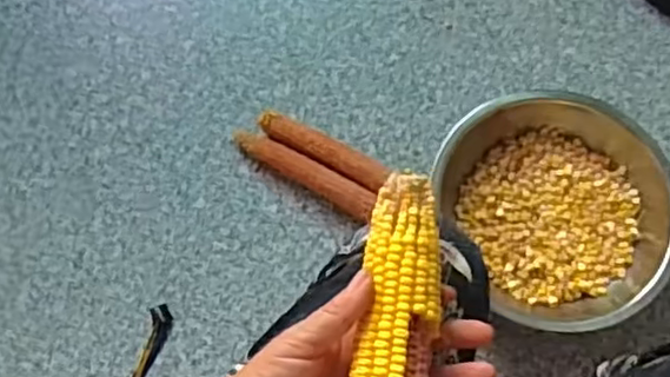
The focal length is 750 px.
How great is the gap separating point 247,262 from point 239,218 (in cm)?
5.5

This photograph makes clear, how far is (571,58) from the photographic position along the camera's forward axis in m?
0.984

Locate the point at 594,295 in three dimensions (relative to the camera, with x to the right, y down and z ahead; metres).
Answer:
(0.295, 0.121, 0.852)

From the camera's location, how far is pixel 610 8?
101.2cm

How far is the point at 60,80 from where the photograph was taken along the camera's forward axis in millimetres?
978

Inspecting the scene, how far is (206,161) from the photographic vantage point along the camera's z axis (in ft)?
3.062

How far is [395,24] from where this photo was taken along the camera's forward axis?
100.4 cm

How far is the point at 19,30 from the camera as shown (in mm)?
1001

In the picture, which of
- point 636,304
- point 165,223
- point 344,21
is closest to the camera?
point 636,304

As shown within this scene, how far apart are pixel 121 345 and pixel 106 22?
0.431 m

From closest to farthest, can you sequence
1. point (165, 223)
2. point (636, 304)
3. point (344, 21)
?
point (636, 304), point (165, 223), point (344, 21)

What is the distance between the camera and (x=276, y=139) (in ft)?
3.030

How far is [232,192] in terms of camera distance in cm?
91.8

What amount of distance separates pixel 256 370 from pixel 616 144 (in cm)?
67.1

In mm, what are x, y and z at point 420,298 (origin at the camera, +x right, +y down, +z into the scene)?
(45, 57, 391)

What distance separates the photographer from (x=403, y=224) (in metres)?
0.403

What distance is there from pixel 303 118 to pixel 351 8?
0.176 meters

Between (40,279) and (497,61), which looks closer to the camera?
(40,279)

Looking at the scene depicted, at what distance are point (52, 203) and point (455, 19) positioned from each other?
1.855ft

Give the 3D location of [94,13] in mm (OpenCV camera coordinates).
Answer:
(-321, -234, 1013)

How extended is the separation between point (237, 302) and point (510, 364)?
321mm

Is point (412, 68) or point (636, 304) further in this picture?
point (412, 68)

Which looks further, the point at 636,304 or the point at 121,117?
the point at 121,117
